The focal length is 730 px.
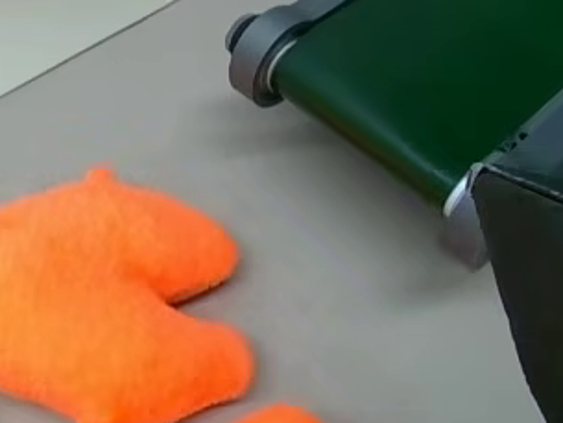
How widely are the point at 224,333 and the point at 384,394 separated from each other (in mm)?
57

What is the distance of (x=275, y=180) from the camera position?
1.011ft

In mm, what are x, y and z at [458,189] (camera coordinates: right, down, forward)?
(53, -7, 235)

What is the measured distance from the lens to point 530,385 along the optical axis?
96 mm

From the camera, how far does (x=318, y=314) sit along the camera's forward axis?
10.66 inches

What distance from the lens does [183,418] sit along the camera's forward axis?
0.794 ft

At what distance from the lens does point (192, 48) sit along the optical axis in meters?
0.35

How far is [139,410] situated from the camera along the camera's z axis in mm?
227

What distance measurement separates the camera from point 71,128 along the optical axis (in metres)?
0.32

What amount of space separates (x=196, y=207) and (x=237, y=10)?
0.13 meters

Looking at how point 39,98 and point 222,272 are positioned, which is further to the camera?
point 39,98

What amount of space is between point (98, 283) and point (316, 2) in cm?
13.5

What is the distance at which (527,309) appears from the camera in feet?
0.32

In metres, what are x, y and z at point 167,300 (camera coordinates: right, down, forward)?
(-0.040, 0.031, 0.258)

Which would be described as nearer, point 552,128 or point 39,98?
point 552,128

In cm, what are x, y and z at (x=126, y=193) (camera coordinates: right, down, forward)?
(-5.6, -0.7, 26.1)

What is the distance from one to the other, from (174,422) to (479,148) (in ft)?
0.43

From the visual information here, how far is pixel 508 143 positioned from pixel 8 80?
8.90 inches

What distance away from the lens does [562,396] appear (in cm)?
8.9

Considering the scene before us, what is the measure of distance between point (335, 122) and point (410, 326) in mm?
77
